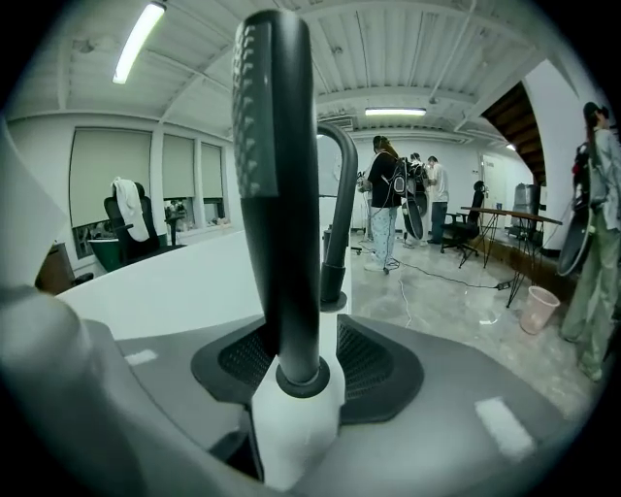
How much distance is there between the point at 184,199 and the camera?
2645 mm

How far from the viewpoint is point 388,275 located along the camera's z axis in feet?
4.790

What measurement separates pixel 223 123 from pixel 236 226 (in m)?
2.609

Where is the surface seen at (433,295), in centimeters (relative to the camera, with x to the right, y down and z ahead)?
(107.6, 44.7, 100.5)

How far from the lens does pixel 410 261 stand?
170.6cm

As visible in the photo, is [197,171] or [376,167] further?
[197,171]

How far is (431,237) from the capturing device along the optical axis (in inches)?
99.40

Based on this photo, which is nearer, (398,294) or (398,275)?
(398,294)

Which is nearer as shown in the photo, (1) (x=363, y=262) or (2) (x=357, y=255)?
(1) (x=363, y=262)

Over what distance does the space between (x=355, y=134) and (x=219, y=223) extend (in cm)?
402.0

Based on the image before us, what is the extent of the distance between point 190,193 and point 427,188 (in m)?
4.708

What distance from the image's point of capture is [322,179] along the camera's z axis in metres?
1.491

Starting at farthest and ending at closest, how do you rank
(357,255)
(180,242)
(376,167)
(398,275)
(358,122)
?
1. (358,122)
2. (180,242)
3. (357,255)
4. (398,275)
5. (376,167)

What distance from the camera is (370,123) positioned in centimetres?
284.0

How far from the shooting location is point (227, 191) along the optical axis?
133.75 inches

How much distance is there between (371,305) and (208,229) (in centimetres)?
355.1

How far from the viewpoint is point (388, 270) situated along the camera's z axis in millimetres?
1457

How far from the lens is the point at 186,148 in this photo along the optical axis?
90.94 inches

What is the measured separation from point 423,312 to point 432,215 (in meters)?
2.394

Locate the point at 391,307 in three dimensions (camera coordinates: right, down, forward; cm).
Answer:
(63.6, 48.8, 99.0)

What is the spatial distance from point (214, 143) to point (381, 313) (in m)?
4.543

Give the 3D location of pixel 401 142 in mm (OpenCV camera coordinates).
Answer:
(2268, -2502, 2819)

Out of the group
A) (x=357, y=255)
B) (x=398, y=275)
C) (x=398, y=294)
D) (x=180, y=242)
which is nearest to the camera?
(x=398, y=294)
